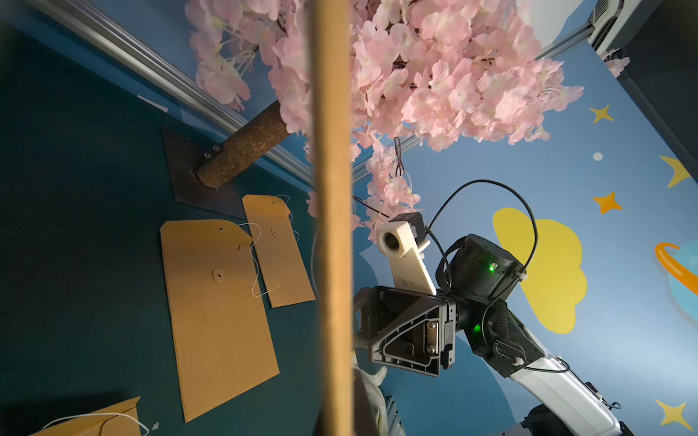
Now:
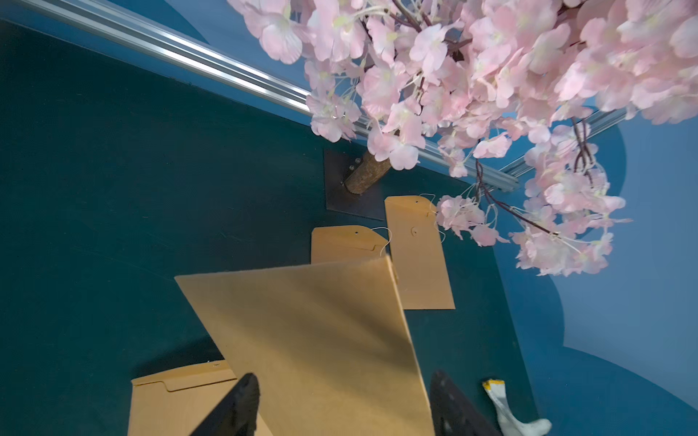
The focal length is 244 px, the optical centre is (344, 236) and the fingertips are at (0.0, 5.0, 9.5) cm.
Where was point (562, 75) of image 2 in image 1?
[404, 102]
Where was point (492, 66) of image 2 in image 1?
[366, 81]
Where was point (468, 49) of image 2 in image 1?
[354, 61]
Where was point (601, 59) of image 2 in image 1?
[422, 98]
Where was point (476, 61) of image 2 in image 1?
[359, 72]
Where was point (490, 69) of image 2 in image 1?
[365, 83]
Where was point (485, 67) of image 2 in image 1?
[363, 80]
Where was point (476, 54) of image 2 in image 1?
[360, 67]
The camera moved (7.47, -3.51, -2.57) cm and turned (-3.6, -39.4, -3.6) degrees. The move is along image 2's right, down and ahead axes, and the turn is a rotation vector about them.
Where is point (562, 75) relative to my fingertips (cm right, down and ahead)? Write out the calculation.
Match in image 1: (404, 102)
Lens distortion: small
With the camera's turn undone = (404, 102) rotated by (3.6, 39.4, 3.6) degrees = (705, -5)
Disparity in x = 705 − 562 = 143 px
Pixels from centre = 705 − 344 = 361 px
Depth = (focal length × move right − pixels from centre × move ahead) ÷ disparity = (244 × 7.47 − 361 × (-2.57)) ÷ 143 = (1822.68 − (-927.77)) ÷ 143 = 2750.45 ÷ 143 = 19.2 cm
Right of the camera ≈ 17.2 cm
Down from the camera ≈ -12.0 cm
Offset = (right, down, depth) − fingertips = (17.2, -12.0, 19.2) − (0.0, 5.0, 9.5) = (17.2, -17.0, 9.7) cm
Between the fingers? no
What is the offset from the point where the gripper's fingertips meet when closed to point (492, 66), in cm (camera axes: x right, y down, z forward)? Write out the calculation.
Match in image 1: (366, 81)
Lens distortion: small
With the camera's turn undone = (366, 81) rotated by (3.6, 39.4, 3.6) degrees = (612, -8)
Disparity in x = 612 − 492 = 120 px
Pixels from centre = 612 − 344 = 268 px
Depth = (focal length × move right − pixels from centre × move ahead) ÷ disparity = (244 × 7.47 − 268 × (-2.57)) ÷ 120 = (1822.68 − (-688.76)) ÷ 120 = 2511.44 ÷ 120 = 20.9 cm
Right of the camera ≈ 12.7 cm
Down from the camera ≈ -13.7 cm
Offset = (right, down, depth) − fingertips = (12.7, -13.7, 20.9) − (0.0, 5.0, 9.5) = (12.7, -18.7, 11.4) cm
Between the fingers? no
